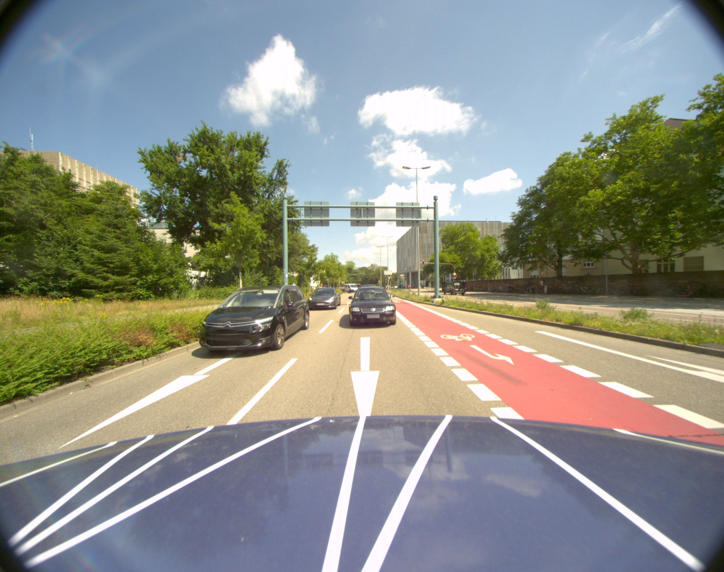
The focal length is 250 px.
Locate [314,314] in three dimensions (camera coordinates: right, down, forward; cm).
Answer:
(-289, 150, 1515)

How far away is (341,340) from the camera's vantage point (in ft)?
25.6

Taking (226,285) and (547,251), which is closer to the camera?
(226,285)

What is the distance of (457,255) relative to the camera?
174 feet

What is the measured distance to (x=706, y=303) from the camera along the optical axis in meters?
17.0

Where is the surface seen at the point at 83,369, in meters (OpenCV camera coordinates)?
(-4.69, 1.34, 4.26)

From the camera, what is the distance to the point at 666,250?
2673cm

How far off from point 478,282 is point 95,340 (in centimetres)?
5317

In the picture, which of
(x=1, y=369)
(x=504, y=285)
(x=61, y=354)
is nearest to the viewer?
(x=1, y=369)

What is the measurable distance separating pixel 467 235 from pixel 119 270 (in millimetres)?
53566

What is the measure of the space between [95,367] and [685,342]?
37.7ft

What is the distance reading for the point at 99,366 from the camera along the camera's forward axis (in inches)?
178

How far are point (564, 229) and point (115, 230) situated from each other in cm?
3899

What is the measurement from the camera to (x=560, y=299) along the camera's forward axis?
25.7m

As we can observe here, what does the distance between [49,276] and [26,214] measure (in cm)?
383

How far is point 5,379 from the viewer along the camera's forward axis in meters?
3.41

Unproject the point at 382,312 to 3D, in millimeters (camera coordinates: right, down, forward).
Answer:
(684, 853, 9134)

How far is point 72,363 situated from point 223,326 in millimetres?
2314

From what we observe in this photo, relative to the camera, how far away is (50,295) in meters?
16.0

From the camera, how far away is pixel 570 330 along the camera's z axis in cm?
742

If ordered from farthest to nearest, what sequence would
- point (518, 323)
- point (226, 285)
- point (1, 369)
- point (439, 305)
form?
point (226, 285), point (439, 305), point (518, 323), point (1, 369)

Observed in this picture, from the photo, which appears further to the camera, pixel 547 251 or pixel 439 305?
pixel 547 251
